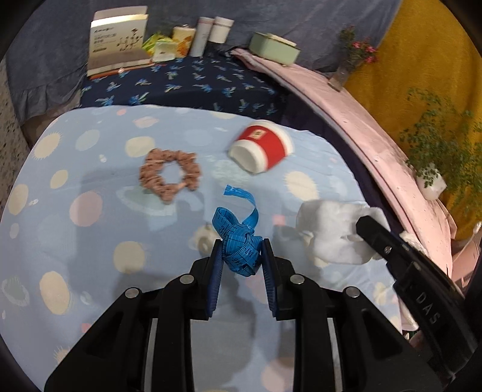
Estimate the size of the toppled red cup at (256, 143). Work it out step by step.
Real size ≈ 7.1 cm
Edge pixels: (243, 130), (277, 164)
Size in pixels = √((277 - 243)² + (164 - 130)²) = 48 px
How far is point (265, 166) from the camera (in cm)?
25.8
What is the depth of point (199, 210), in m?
0.204
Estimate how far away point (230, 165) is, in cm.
25.9
